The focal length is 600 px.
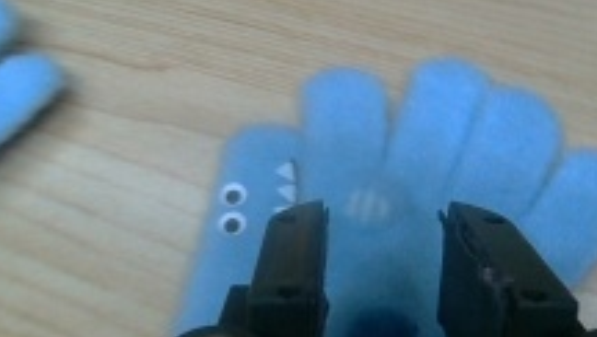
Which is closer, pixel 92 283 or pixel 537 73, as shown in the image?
pixel 92 283

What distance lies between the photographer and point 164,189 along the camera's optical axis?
14.1 cm

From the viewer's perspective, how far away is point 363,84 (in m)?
0.144

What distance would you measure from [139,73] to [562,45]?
109mm

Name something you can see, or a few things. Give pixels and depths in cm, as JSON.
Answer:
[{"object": "blue glove", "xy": [432, 158], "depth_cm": 12.6}]

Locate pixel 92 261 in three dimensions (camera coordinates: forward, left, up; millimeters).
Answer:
(133, 45, -21)

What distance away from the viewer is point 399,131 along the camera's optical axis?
132 mm

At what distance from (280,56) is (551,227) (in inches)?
3.19

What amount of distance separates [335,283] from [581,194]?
0.177 ft

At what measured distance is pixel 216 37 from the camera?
6.46 inches

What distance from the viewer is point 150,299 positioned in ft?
0.418

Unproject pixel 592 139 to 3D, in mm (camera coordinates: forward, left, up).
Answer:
(140, -70, 7)

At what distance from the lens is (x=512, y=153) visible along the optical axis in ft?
0.412

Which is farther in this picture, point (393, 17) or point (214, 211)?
point (393, 17)

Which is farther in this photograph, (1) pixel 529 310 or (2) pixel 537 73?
(2) pixel 537 73

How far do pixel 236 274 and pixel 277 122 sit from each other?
41 mm

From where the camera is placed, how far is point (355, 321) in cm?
9.8

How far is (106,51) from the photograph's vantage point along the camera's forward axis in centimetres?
16.4
